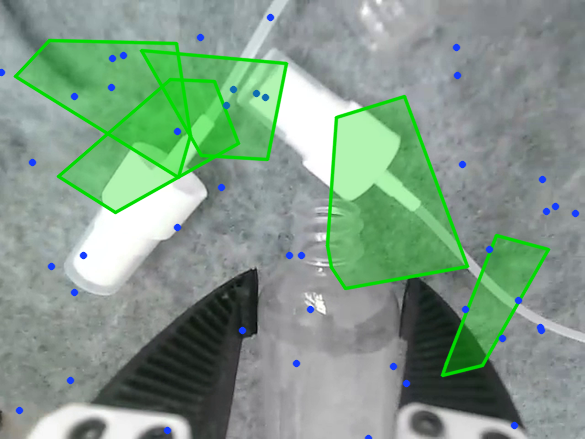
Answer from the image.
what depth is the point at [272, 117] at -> Estimated at 11.4 cm.
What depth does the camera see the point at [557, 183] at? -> That's 13.9 cm.
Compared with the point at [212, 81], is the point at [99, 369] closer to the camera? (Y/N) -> N.
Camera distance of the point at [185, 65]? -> 11.8 cm, roughly.
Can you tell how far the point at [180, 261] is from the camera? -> It's about 13.8 cm away.
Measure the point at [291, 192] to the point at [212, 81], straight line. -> Roughly 4.1 cm in a straight line.
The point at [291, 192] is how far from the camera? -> That's 13.3 cm.
